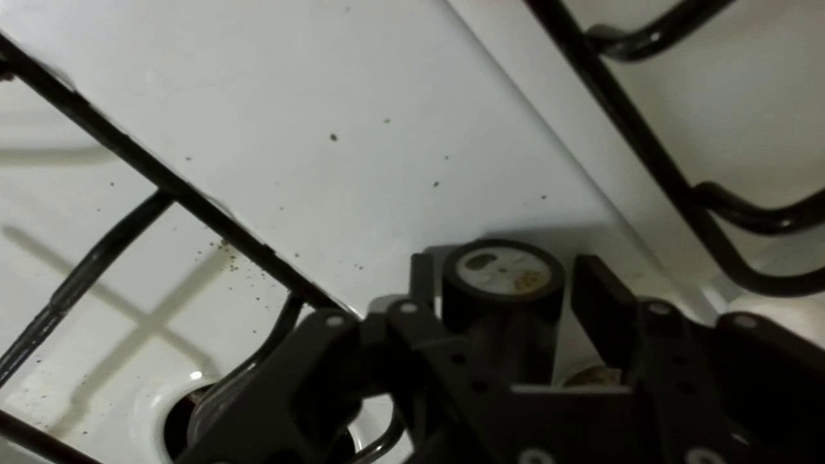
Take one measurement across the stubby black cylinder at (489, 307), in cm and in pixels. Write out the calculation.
Physical span ≈ 3.8 cm
Edge pixels: (442, 301), (559, 318)
Span in pixels = √((559 - 442)² + (318 - 301)²) = 118 px
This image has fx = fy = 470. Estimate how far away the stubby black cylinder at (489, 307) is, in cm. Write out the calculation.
Distance from the camera = focal length · physical span / span in pixels = 470 · 3.8 / 118 = 15.1 cm
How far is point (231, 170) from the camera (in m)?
0.16
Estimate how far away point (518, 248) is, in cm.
16.5
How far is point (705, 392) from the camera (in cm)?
8.6
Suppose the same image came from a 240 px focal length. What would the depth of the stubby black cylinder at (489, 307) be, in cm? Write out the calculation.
Distance from the camera = focal length · physical span / span in pixels = 240 · 3.8 / 118 = 7.7 cm
